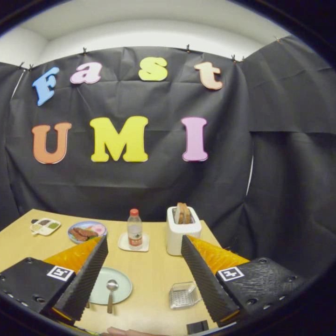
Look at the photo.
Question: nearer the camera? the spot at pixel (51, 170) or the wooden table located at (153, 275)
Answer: The closer one is the wooden table located at (153, 275).

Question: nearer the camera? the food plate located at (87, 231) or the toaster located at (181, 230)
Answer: The closer one is the toaster.

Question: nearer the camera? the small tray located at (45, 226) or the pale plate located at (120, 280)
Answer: The closer one is the pale plate.

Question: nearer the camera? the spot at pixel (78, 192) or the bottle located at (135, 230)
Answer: The closer one is the bottle located at (135, 230).

